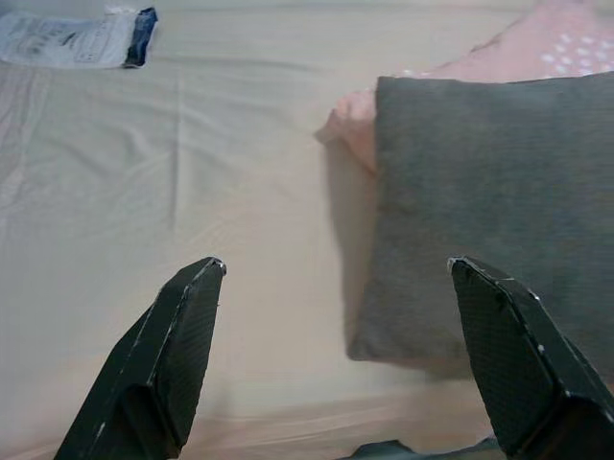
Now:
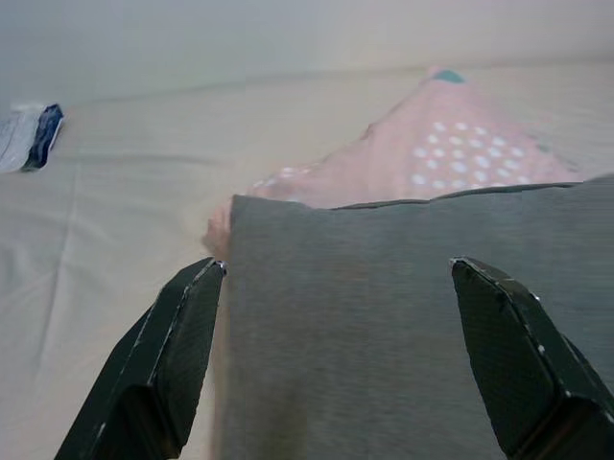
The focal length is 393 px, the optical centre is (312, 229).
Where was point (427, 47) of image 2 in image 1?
out of view
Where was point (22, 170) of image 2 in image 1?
[123, 66]
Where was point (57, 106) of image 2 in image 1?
[151, 10]
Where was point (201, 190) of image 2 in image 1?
[306, 94]
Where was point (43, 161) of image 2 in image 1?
[142, 60]
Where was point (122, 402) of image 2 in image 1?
on the gripper
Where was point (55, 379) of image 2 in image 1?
[190, 234]
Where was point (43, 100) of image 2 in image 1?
[137, 3]
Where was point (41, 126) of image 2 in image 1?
[138, 27]
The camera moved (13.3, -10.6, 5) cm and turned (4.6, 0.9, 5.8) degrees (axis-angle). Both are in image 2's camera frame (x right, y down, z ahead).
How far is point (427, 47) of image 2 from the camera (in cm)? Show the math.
Match in image 1: out of view, so can't triangulate
Depth ≈ 91.7 cm
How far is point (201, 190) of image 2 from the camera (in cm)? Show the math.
Match in image 1: (306, 94)
Lens distortion: small
Without the rotation = (306, 94) rotated by (-4.6, -0.9, -5.8) degrees = (288, 130)
Parallax in x = 288 - 201 = 87 px
Pixels from centre = 288 - 312 = -24 px
Depth = (focal length · move right - pixels from centre · move ahead) / parallax = (393 · 13.3 - (-24) · 5) / 87 = (5226.9 - (-120)) / 87 = 5346.9 / 87 = 61.5 cm
